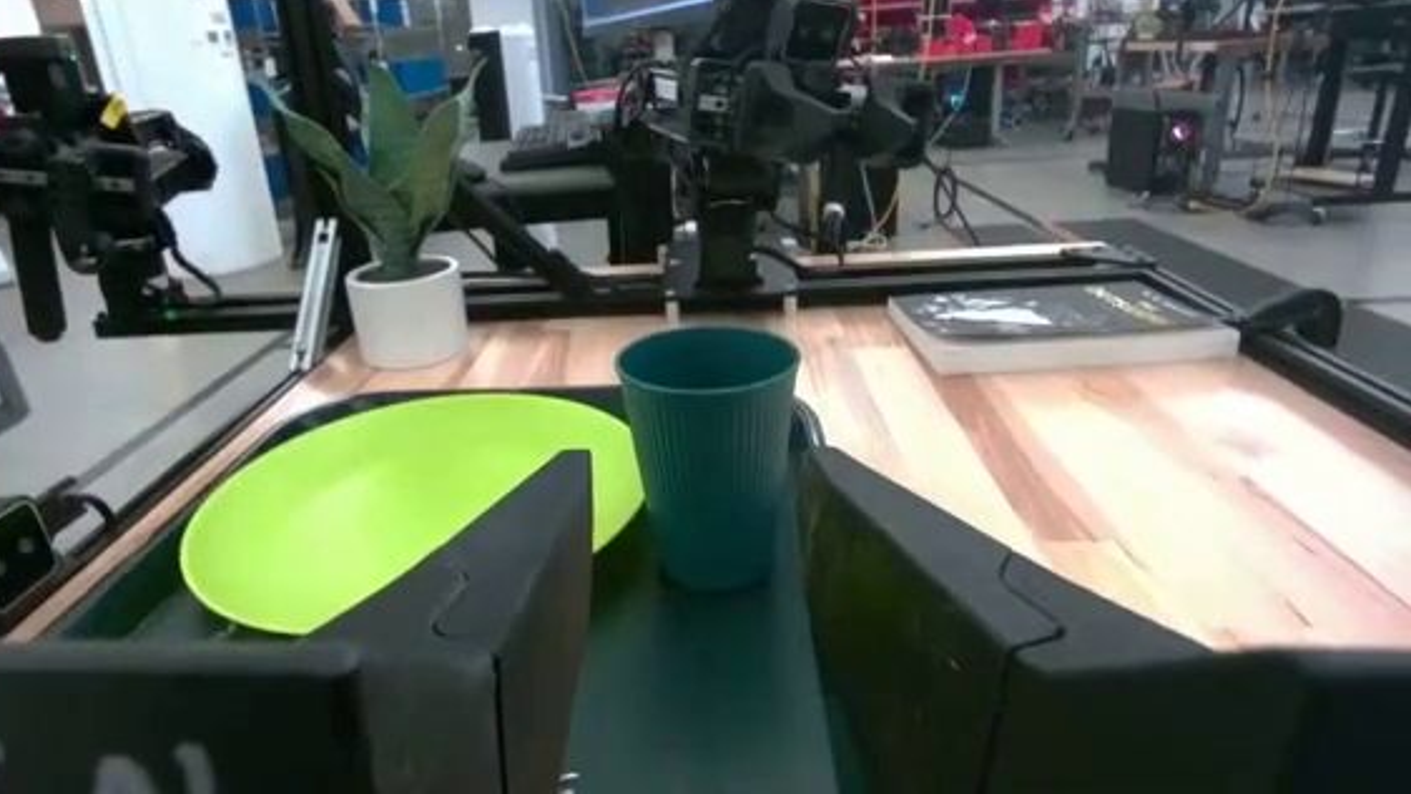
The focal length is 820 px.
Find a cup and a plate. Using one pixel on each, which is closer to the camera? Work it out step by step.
Cup: at (706, 456), depth ≈ 33.9 cm
Plate: at (362, 493), depth ≈ 48.1 cm
Comparison: 33.9 < 48.1
Closer: cup
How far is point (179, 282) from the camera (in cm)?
84.9
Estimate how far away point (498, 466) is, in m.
0.502
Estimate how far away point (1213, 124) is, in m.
4.372
